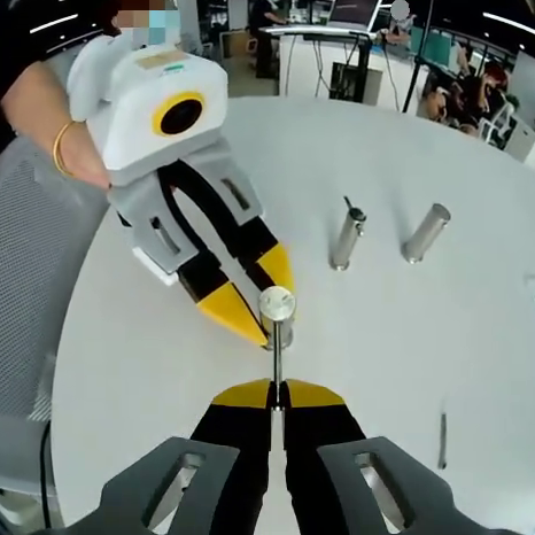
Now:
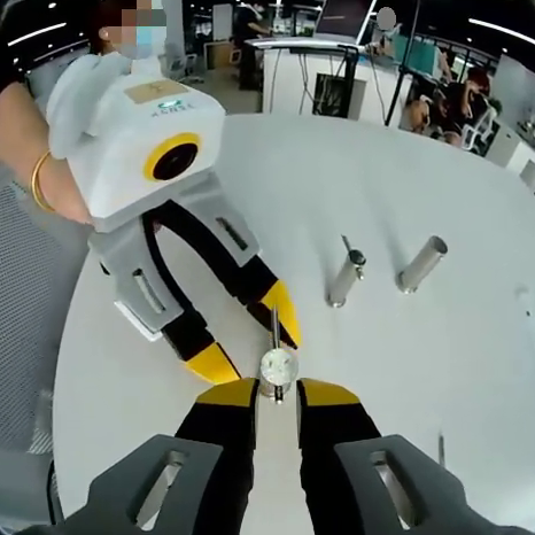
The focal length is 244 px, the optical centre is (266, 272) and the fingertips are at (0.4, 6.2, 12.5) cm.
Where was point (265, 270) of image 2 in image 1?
[266, 231]
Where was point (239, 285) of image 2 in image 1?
[238, 244]
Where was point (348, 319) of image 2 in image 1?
[351, 282]
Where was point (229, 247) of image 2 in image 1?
[231, 207]
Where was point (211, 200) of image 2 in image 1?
[219, 162]
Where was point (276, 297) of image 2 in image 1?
[275, 259]
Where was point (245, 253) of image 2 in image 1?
[246, 213]
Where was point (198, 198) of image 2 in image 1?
[206, 159]
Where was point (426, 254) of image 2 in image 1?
[430, 221]
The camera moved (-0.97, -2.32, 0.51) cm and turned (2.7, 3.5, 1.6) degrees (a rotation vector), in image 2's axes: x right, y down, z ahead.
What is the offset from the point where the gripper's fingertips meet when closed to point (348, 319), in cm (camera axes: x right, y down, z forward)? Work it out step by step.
Same point in image 1: (351, 282)
Lens distortion: too large to triangulate
Depth: about 19.7 cm
Right of the camera: about 7.0 cm
Down from the camera: about 4.1 cm
From the fingertips = (right, down, depth) - fingertips = (7.0, 4.1, 19.7) - (0.4, 6.2, 12.5) = (6.6, -2.1, 7.2) cm
Between the fingers? no
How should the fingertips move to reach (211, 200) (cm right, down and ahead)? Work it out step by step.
Same point in image 1: (219, 162)
Lens distortion: too large to triangulate
Depth: about 14.4 cm
Right of the camera: about -3.4 cm
Down from the camera: about -4.4 cm
From the fingertips = (right, down, depth) - fingertips = (-3.4, -4.4, 14.4) - (0.4, 6.2, 12.5) = (-3.8, -10.6, 1.9) cm
Between the fingers? no
